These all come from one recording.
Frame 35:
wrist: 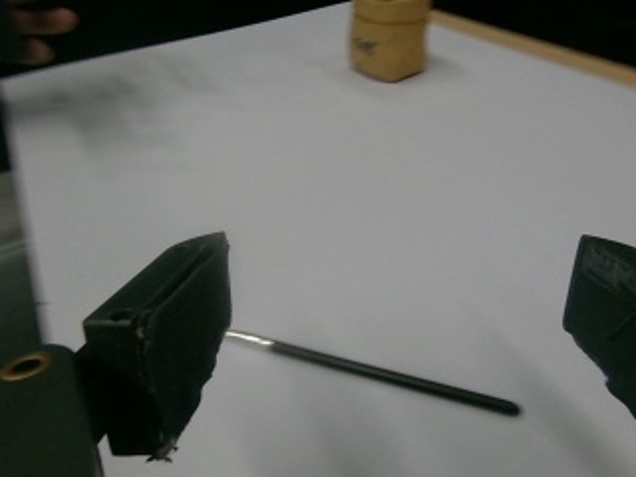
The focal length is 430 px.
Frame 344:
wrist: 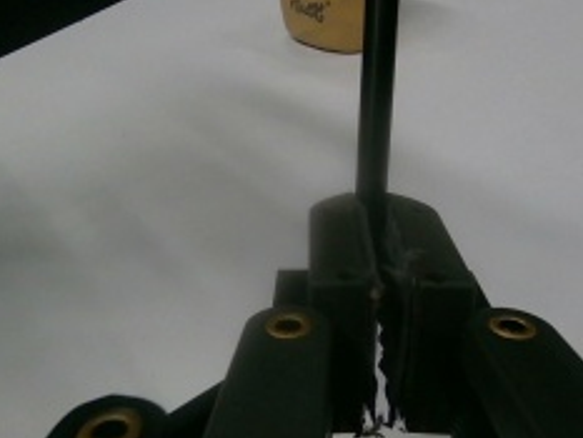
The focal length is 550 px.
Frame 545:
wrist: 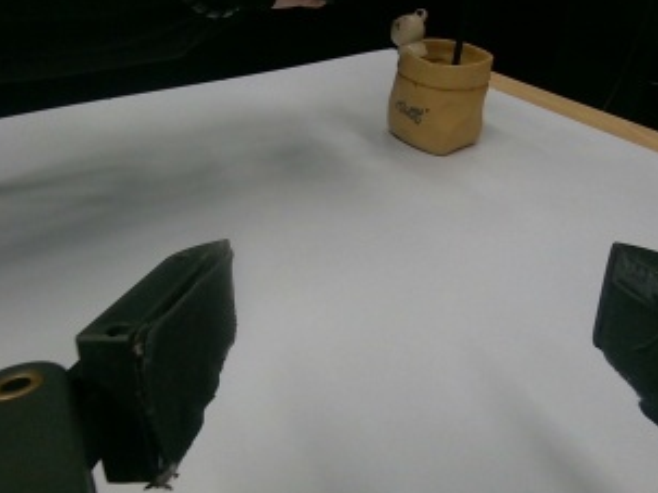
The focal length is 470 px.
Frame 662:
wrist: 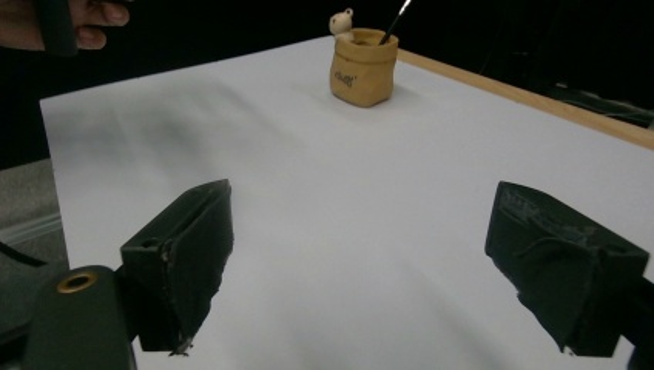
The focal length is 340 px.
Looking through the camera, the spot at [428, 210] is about 0.28 meters away.
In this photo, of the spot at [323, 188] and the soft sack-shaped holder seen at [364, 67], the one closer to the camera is the spot at [323, 188].
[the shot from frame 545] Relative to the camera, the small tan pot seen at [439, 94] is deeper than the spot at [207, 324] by 0.28 meters.
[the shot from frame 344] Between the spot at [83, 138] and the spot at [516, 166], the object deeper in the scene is the spot at [83, 138].
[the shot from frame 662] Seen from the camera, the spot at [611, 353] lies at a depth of 0.07 meters.
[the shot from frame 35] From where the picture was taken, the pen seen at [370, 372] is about 0.19 meters away.
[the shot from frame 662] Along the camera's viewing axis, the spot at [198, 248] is 0.08 meters out.
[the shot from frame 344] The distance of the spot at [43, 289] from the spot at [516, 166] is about 0.25 meters.
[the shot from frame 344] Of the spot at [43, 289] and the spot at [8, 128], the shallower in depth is the spot at [43, 289].
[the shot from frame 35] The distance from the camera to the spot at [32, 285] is 0.27 meters.
